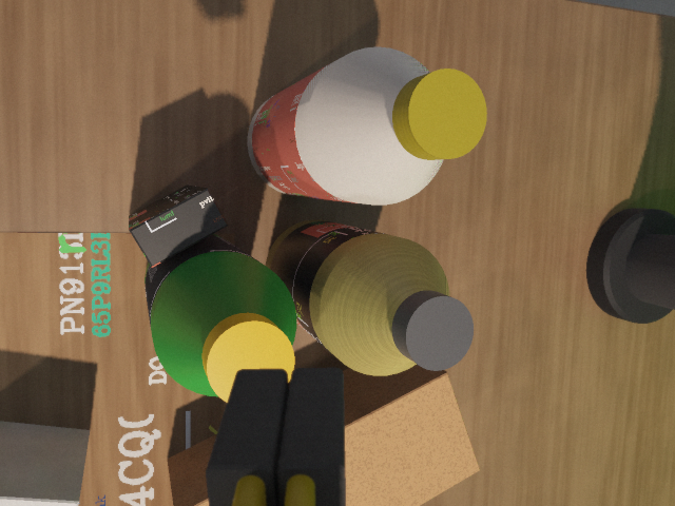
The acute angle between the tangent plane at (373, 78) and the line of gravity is 28 degrees.
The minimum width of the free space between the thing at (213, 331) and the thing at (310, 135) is 4 cm.
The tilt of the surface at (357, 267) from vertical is 32 degrees.
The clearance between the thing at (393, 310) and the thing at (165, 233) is 5 cm.
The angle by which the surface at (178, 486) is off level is 90 degrees.
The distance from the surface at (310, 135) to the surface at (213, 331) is 9 cm.
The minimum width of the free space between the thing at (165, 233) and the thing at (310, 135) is 4 cm.
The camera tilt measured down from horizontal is 70 degrees.
